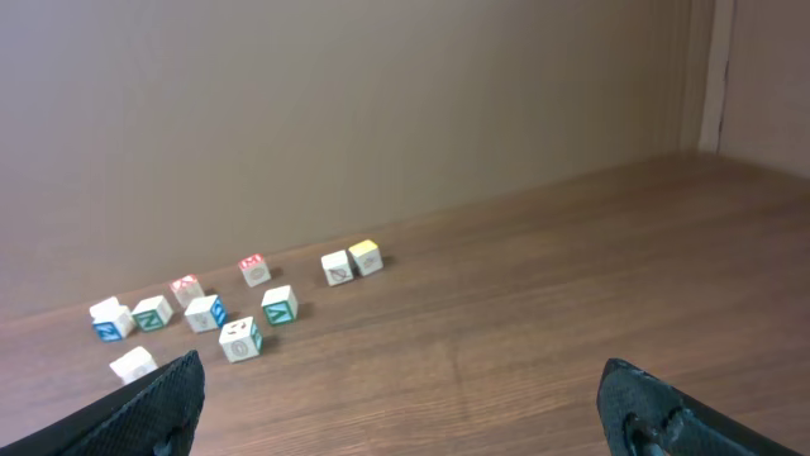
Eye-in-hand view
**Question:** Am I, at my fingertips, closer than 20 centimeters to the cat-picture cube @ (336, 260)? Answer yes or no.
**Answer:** no

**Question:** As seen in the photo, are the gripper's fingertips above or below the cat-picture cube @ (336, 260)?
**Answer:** below

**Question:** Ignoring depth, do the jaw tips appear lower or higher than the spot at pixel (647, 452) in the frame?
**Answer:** higher

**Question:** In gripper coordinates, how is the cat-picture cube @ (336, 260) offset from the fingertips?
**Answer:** left by 8.3 centimeters, down by 17.7 centimeters, forward by 37.1 centimeters

